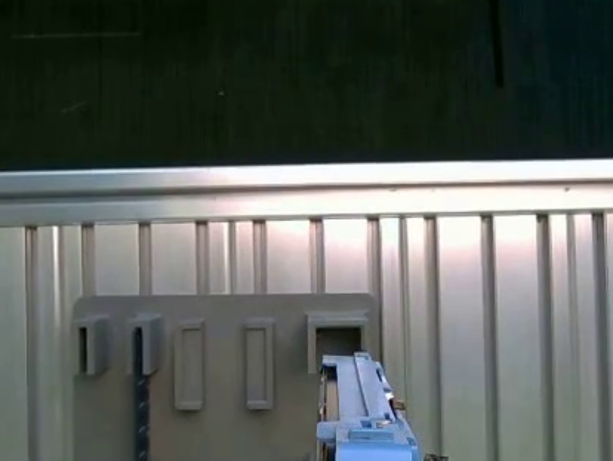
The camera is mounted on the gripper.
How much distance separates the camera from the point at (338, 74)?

Maybe 124.4 cm.

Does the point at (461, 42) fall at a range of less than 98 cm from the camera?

nope

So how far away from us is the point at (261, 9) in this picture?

I'd say 125.2 cm.

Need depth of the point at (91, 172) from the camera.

That's 40.9 cm.

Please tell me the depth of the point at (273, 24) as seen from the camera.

It's about 125.0 cm away.

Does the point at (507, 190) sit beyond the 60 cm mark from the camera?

nope

